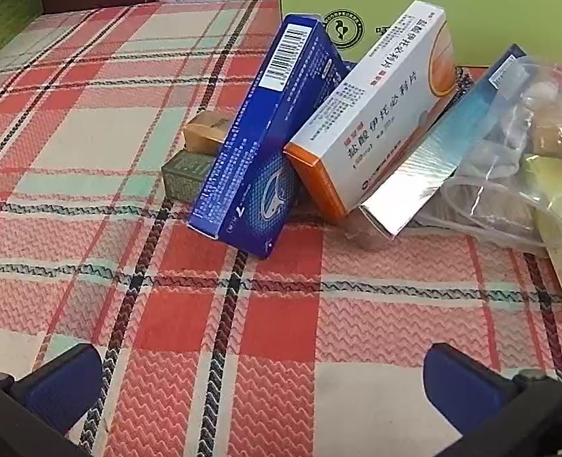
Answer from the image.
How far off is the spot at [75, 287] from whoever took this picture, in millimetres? ~240 mm
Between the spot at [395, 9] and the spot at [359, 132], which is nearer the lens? the spot at [359, 132]
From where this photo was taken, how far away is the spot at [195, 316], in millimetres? ~228 mm
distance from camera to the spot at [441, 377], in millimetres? ~124 mm
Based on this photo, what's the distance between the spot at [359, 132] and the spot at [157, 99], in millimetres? ~209 mm
